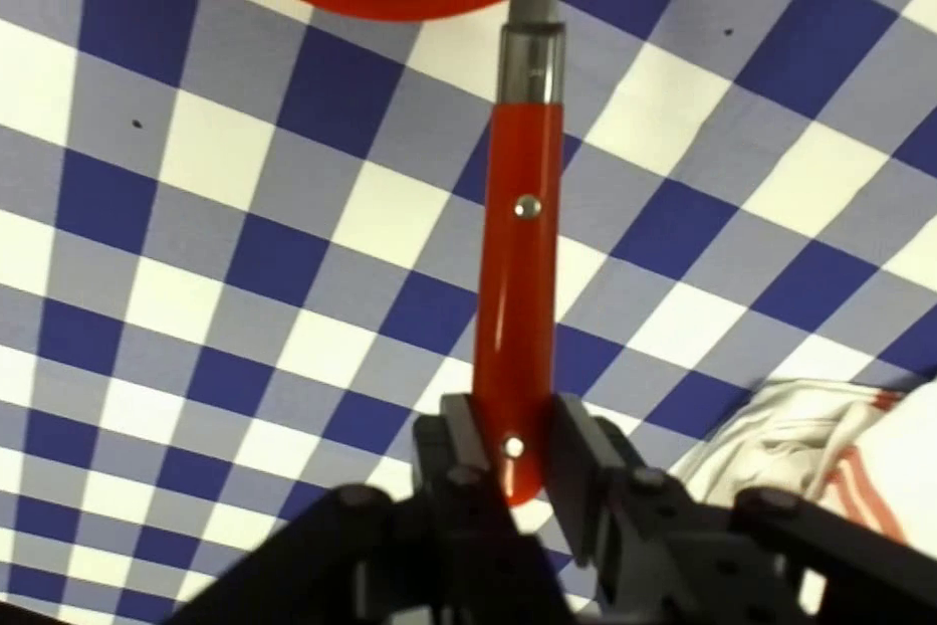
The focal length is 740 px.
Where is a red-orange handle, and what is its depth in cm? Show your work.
Position in the image: (521, 204)
Edges: (478, 302), (554, 305)
Apparent span = √((554 - 478)² + (305 - 302)²) = 76 px
True span ≈ 1.6 cm
Distance = focal length × true span / apparent span = 740 × 1.6 / 76 = 15.6 cm
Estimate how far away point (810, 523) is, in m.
0.117
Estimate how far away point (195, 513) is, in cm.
49.0
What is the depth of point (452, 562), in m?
0.101
